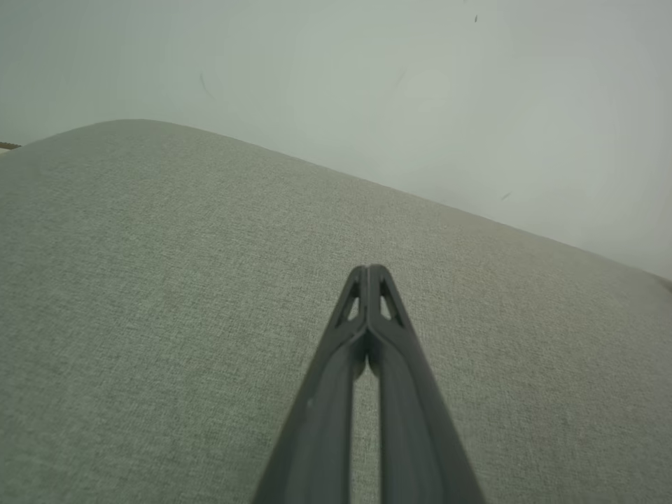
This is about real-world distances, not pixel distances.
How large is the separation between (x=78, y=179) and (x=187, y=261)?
5.57 inches

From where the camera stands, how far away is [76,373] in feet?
0.55

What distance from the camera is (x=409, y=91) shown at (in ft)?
1.76

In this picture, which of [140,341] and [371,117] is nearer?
[140,341]

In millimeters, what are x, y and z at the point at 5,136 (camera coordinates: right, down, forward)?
(-632, -220, 657)

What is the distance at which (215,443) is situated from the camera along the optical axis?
159 mm

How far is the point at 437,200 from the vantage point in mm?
626

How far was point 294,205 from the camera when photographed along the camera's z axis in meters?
0.33

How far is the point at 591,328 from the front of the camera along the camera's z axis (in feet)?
0.93

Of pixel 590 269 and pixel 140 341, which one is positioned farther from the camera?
pixel 590 269

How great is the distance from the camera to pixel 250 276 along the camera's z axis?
0.24 meters

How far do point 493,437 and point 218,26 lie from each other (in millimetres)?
625

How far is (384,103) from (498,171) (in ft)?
0.78

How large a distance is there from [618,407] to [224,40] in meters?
0.66

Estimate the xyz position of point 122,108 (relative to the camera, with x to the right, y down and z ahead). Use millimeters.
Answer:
(-374, -251, 606)

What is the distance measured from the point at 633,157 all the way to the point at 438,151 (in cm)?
34.4

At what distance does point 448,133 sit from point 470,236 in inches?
10.44

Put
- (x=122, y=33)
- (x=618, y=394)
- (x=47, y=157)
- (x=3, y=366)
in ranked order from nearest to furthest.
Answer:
(x=3, y=366) < (x=618, y=394) < (x=47, y=157) < (x=122, y=33)

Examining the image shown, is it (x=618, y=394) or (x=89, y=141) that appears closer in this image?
(x=618, y=394)

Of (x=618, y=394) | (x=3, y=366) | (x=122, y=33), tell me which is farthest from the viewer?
(x=122, y=33)

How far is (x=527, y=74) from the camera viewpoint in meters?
0.50

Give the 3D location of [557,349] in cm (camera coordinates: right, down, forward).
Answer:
(17.0, 7.6, 25.1)

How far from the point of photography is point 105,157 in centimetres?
33.0
